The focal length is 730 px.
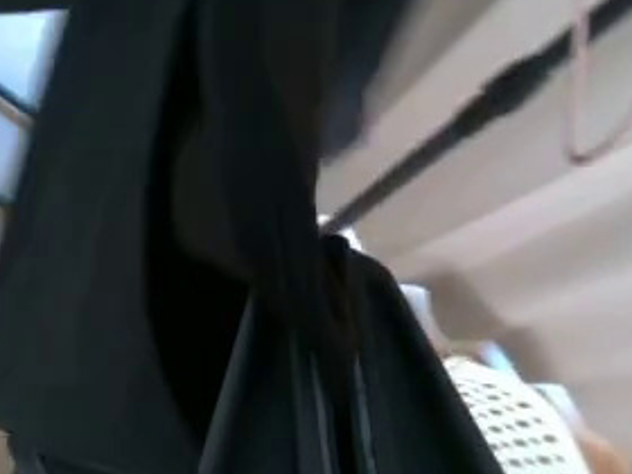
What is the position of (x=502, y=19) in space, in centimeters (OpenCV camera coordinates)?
(20.9, -24.2, 86.2)

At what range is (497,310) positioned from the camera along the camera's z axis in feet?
4.449

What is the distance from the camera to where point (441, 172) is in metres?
1.188

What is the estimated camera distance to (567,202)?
107.4cm

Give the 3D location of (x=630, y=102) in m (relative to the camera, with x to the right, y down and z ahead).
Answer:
(0.368, -0.154, 0.897)

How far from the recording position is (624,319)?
120.2 centimetres

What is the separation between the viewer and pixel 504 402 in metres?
1.215

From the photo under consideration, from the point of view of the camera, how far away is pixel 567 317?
1269mm

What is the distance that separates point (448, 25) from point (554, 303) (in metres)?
0.557

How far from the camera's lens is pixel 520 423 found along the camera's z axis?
123.5 centimetres

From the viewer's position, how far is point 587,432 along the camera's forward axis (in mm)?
1569

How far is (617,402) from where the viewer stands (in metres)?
1.415

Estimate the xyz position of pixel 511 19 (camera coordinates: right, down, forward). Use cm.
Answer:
(21.8, -24.1, 85.9)

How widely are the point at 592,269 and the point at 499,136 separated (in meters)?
0.257
